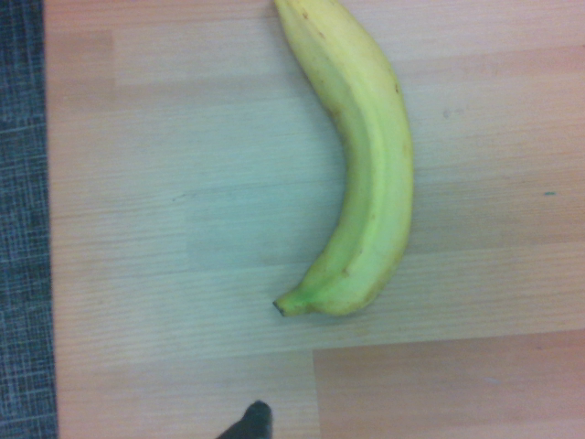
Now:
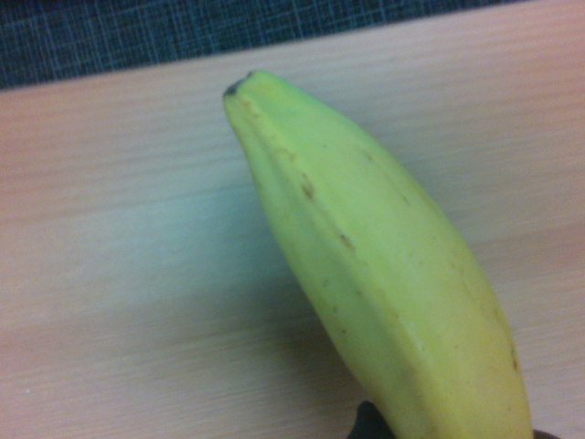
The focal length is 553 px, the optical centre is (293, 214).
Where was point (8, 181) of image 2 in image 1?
[161, 14]
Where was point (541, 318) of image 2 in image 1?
[478, 123]
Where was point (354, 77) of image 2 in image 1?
out of view
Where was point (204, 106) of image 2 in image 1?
out of view
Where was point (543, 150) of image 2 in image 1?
[489, 19]
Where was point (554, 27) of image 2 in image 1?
out of view
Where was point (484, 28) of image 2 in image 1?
out of view
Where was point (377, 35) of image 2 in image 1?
out of view
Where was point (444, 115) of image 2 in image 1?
out of view
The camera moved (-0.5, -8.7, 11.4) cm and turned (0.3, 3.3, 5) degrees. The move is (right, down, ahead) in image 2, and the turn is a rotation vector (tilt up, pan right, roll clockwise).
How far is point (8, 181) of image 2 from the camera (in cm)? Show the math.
In image 1: (161, 14)
Lens distortion: small
Corrected for the turn = (161, 14) rotated by (-0.3, -3.3, -5) degrees = (110, 28)
Parallax in y = 28 − 181 = -153 px
Pixels from centre = 28 − 214 = -186 px
Depth = (focal length × move down − pixels from centre × move ahead) ÷ parallax = (553 × (-8.7) − (-186) × 11.4) ÷ (-153) = (-4811.1 − (-2120.4)) ÷ (-153) = -2690.7 ÷ (-153) = 17.6 cm
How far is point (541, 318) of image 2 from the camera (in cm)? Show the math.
In image 1: (478, 123)
Lens distortion: small
Corrected for the turn = (478, 123) rotated by (-0.3, -3.3, -5) degrees = (435, 113)
Parallax in y = 113 − 318 = -205 px
Pixels from centre = 113 − 214 = -101 px
Depth = (focal length × move down − pixels from centre × move ahead) ÷ parallax = (553 × (-8.7) − (-101) × 11.4) ÷ (-205) = (-4811.1 − (-1151.4)) ÷ (-205) = -3659.7 ÷ (-205) = 17.9 cm
